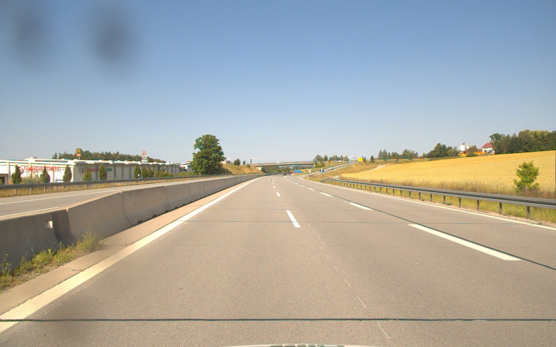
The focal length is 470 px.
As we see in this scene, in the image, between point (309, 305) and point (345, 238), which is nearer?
point (309, 305)

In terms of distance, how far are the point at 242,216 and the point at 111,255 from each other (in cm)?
791

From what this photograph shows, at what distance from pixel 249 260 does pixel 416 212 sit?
40.2 ft

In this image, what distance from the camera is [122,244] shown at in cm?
1001

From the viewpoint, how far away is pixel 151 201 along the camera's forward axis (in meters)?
16.7

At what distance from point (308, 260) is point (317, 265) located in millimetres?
613

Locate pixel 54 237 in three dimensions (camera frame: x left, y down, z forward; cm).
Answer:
(429, 120, 878)

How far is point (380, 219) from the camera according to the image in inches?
613

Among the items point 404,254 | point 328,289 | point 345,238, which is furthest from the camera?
point 345,238

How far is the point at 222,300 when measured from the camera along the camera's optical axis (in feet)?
18.4

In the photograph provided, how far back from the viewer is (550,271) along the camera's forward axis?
7.55 metres

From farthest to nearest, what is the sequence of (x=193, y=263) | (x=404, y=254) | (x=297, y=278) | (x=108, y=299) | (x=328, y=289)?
(x=404, y=254), (x=193, y=263), (x=297, y=278), (x=328, y=289), (x=108, y=299)

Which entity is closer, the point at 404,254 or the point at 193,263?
the point at 193,263

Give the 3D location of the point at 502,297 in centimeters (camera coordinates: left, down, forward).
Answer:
(-279, 154, 593)

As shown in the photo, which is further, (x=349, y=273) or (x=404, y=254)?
(x=404, y=254)

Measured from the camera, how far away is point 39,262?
25.0 ft

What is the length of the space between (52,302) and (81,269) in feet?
6.55

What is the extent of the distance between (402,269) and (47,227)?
6.40m

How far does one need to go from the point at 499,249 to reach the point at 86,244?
327 inches

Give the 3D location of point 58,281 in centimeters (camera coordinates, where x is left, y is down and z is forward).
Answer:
(316, 149, 659)

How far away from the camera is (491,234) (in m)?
12.2

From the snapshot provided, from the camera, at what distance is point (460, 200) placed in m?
23.0

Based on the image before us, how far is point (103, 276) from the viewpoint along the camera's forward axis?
698cm
